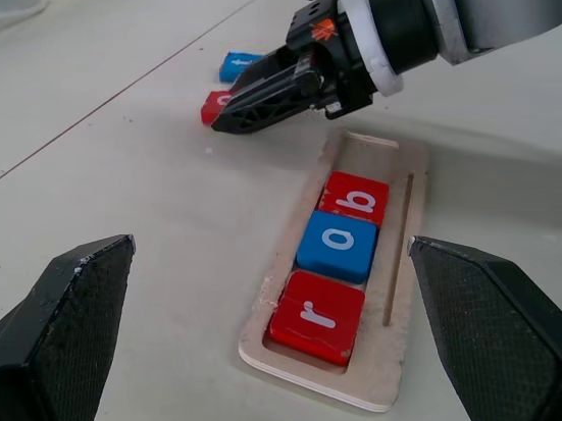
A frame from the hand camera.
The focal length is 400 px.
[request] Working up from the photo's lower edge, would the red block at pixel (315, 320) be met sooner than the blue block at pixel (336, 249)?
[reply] yes
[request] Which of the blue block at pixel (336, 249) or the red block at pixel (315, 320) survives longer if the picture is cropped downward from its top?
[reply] the red block
